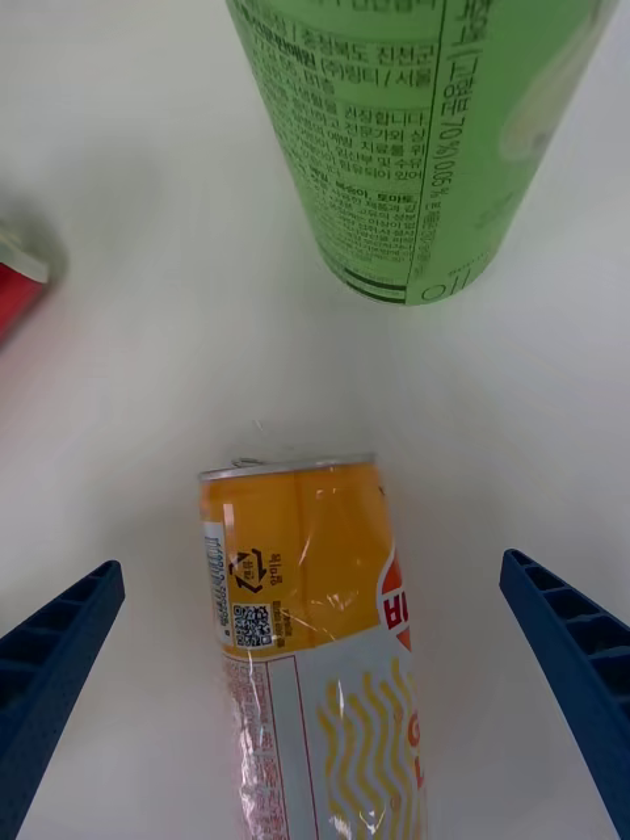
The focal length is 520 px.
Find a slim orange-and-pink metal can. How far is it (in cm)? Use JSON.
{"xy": [315, 630], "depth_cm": 12.5}
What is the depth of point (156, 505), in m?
0.19
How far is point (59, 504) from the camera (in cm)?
19.2
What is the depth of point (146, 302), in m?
0.19
